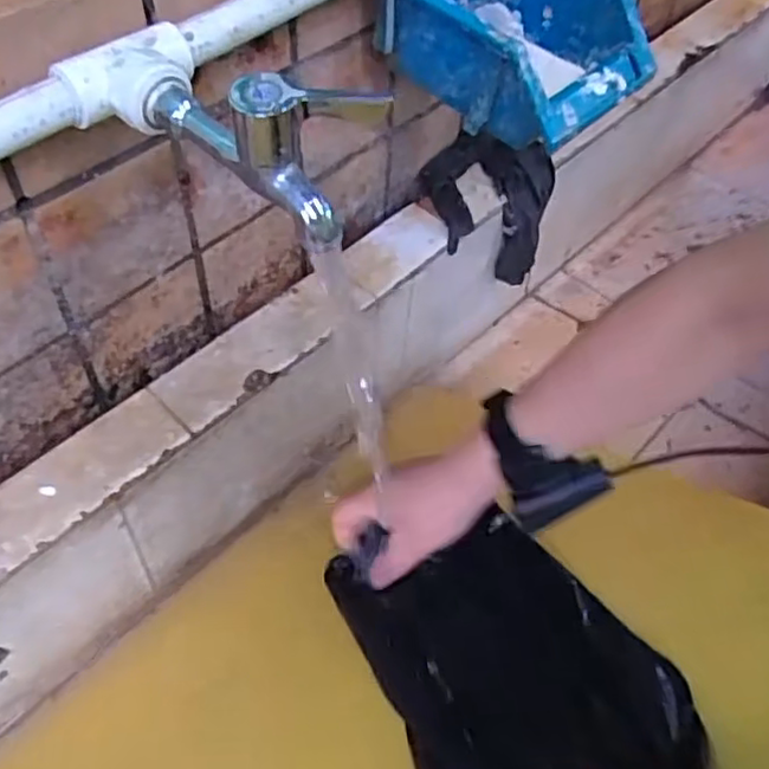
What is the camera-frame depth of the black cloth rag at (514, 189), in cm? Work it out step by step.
Edge pixels: (495, 139), (496, 279)
Real span across the line of sight ≈ 13.2 cm
Span in the image = √((496 - 495)² + (279 - 139)²) = 140 px
Focal length ≈ 750 px
Distance = focal length · real span / span in the image = 750 · 13.2 / 140 = 70.7 cm
